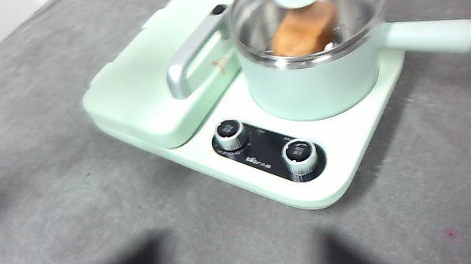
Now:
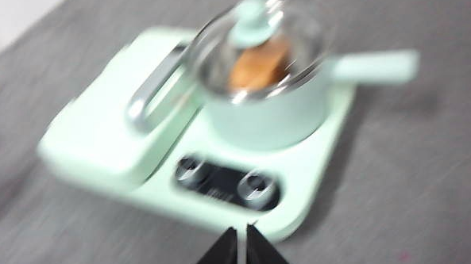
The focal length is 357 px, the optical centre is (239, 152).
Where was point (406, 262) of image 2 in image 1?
[453, 240]
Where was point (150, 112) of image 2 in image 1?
[188, 75]
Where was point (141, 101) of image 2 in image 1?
[180, 64]
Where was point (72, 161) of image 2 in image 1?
[112, 123]
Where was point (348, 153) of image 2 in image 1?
[395, 123]
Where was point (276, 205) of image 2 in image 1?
[317, 176]
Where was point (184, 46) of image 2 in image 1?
[224, 7]
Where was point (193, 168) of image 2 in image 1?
[231, 135]
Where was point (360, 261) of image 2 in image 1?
[403, 236]
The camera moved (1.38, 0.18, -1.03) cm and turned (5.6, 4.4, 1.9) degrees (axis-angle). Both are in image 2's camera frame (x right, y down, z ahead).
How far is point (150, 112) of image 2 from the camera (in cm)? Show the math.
Same point in image 1: (188, 75)
Lens distortion: small
Without the rotation = (188, 75) rotated by (-5.6, -4.4, -1.9) degrees = (159, 112)
Disparity in x = 159 - 150 = 9 px, too small to triangulate
Depth by eye: about 42.4 cm
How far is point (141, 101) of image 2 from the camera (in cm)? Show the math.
Same point in image 1: (180, 64)
Lens distortion: small
Without the rotation = (180, 64) rotated by (-5.6, -4.4, -1.9) degrees = (150, 102)
Disparity in x = 150 - 141 = 9 px, too small to triangulate
Depth by eye: about 41.0 cm
